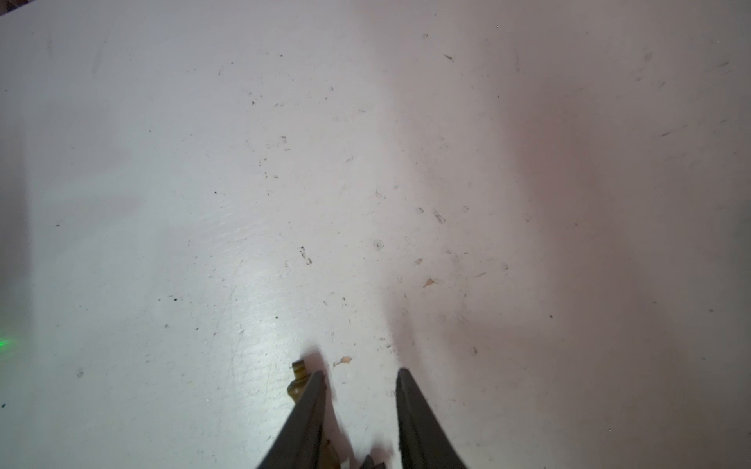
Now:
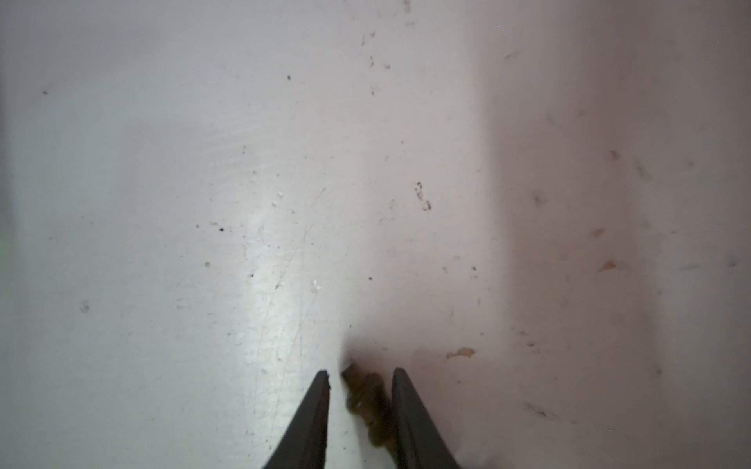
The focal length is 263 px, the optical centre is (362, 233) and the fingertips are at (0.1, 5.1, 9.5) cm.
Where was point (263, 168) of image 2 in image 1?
[201, 253]
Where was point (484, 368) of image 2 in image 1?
[359, 369]
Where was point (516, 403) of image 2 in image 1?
[385, 392]
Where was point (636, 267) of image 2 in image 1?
[447, 280]
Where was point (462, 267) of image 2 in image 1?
[336, 299]
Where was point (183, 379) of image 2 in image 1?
[150, 416]
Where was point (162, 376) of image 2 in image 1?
[135, 417]
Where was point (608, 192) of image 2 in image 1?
[421, 233]
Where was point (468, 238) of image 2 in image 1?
[337, 278]
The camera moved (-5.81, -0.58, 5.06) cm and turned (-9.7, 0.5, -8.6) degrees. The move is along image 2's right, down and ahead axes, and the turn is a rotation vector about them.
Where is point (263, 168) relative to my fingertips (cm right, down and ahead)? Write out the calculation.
Same point in image 1: (201, 253)
Lens distortion: small
Without the rotation = (201, 253) rotated by (9.7, -0.5, 8.6) degrees = (198, 184)
Disparity in x = 198 - 263 = -65 px
Pixels from centre = 198 - 362 = -164 px
Depth = (focal length * move right - pixels from centre * move ahead) / disparity = (263 * (-5.81) - (-164) * 5.06) / (-65) = (-1528.03 - (-829.84)) / (-65) = -698.19 / (-65) = 10.7 cm
Right of the camera ≈ -4.1 cm
Down from the camera ≈ -2.5 cm
From the fingertips = (right, down, depth) - fingertips = (-4.1, -2.5, 10.7) - (0.1, 5.1, 9.5) = (-4.2, -7.6, 1.2) cm
Between the fingers? no
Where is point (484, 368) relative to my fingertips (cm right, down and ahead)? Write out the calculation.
Same point in image 1: (359, 369)
Lens distortion: small
Without the rotation = (359, 369) rotated by (9.7, -0.5, 8.6) degrees = (341, 315)
Disparity in x = 341 - 484 = -143 px
Pixels from centre = 341 - 362 = -21 px
Depth = (focal length * move right - pixels from centre * move ahead) / disparity = (263 * (-5.81) - (-21) * 5.06) / (-143) = (-1528.03 - (-106.26)) / (-143) = -1421.77 / (-143) = 9.9 cm
Right of the camera ≈ 4.6 cm
Down from the camera ≈ 4.8 cm
From the fingertips = (right, down, depth) - fingertips = (4.6, 4.8, 9.9) - (0.1, 5.1, 9.5) = (4.5, -0.3, 0.4) cm
Between the fingers? maybe
